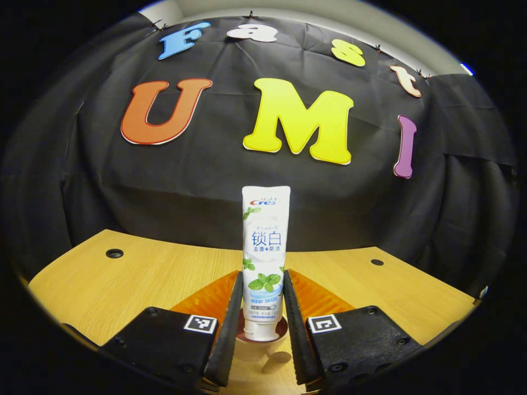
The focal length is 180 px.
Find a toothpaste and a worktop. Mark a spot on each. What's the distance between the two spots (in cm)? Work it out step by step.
Toothpaste: at (264, 258), depth: about 11.2 cm
Worktop: at (147, 274), depth: about 28.7 cm
Difference in the image plane: about 29.1 cm
Depth difference = 28.7 - 11.2 = 17.5 cm
Straight-line distance = sqrt(difference in the image plane^2 + depth difference^2) = sqrt(29.1^2 + 17.5^2) = 34.0 cm
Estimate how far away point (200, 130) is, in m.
0.44
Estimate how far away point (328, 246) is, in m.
0.58
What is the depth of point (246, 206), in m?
0.12
